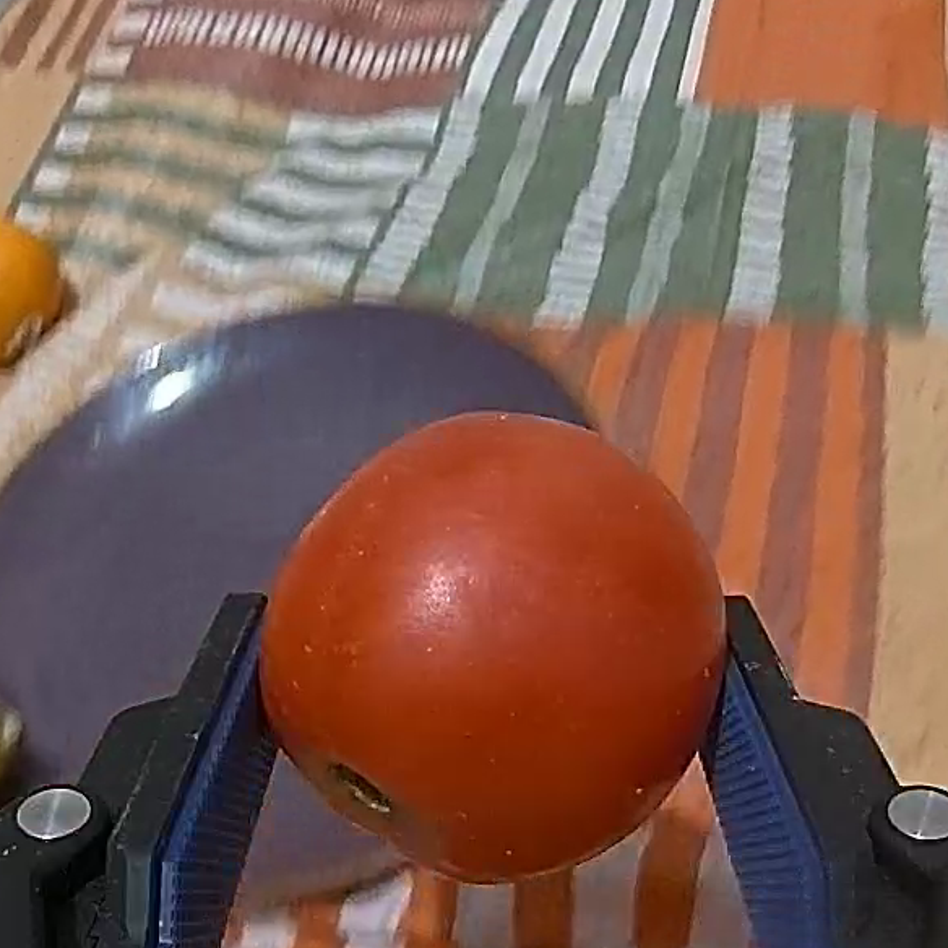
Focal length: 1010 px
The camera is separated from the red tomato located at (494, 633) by 8.5 centimeters.
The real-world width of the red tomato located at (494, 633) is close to 4.4 centimeters.
